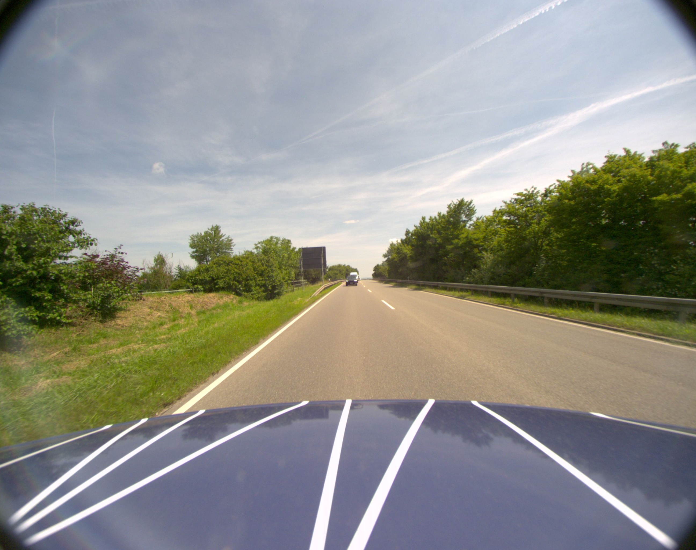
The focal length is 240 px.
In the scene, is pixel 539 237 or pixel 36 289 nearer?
pixel 36 289

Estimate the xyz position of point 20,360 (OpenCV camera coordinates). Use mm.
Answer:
(-6683, 1676, 4964)

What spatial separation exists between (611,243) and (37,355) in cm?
1828

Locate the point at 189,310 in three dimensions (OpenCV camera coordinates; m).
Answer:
(-6.97, 1.43, 10.65)

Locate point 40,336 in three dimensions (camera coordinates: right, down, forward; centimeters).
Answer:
(-707, 134, 559)

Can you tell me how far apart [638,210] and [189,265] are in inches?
2325

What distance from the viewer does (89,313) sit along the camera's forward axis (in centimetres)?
726

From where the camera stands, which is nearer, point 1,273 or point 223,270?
point 1,273

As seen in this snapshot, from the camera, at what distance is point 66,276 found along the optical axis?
5.84 m

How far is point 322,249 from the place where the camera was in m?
34.0

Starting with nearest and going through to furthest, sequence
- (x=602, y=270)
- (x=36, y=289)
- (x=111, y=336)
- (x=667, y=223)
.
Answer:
1. (x=36, y=289)
2. (x=111, y=336)
3. (x=667, y=223)
4. (x=602, y=270)

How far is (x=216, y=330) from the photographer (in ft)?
26.9

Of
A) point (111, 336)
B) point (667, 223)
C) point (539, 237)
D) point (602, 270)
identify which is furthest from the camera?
point (539, 237)

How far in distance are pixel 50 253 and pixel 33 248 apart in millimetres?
257

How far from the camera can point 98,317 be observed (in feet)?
24.1

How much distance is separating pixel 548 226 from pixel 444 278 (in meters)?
15.6

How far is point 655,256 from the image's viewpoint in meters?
7.94

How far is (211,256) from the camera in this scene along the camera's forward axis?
55.3 metres

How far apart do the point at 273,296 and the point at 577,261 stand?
19.5 meters

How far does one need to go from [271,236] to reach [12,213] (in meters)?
17.7

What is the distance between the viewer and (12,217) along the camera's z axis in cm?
630

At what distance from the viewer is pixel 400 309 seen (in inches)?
452

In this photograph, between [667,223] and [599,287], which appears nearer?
[667,223]
